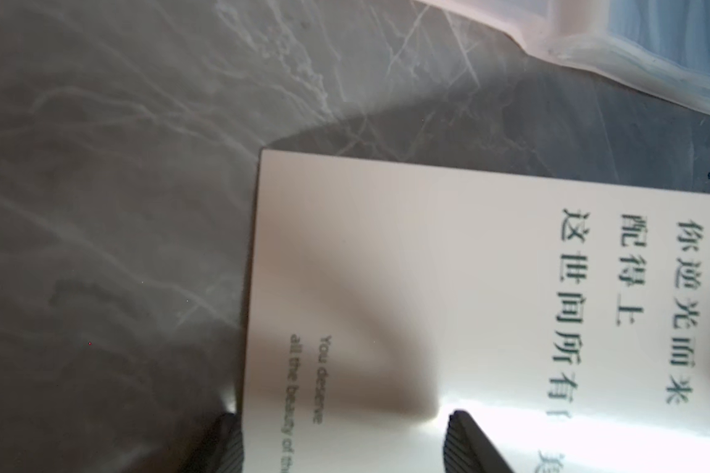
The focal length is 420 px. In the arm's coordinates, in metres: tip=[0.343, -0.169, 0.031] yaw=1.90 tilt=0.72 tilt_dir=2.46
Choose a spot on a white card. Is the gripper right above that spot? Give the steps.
White card: at (559, 307)
Going straight down, the gripper lands at: (323, 411)
Gap right in the image ~ 0.061 m
Gap up in the image ~ 0.019 m
Image right, in the arm's axes = (cos(yaw), sin(yaw)) = (cos(1.90), sin(1.90)) = (-0.323, 0.946)
Image up, in the arm's axes = (-sin(yaw), cos(yaw)) = (-0.946, -0.323)
Move = gap right * image right + gap up * image up = 0.061 * (-0.323, 0.946) + 0.019 * (-0.946, -0.323) = (-0.038, 0.052) m
Target = tip + move = (0.343, -0.169) + (-0.038, 0.052) = (0.305, -0.117) m
Length of the move = sqrt((-0.038)**2 + 0.052**2) = 0.064 m
Lined up (within 0.02 m)? 0.064 >= 0.02, so no
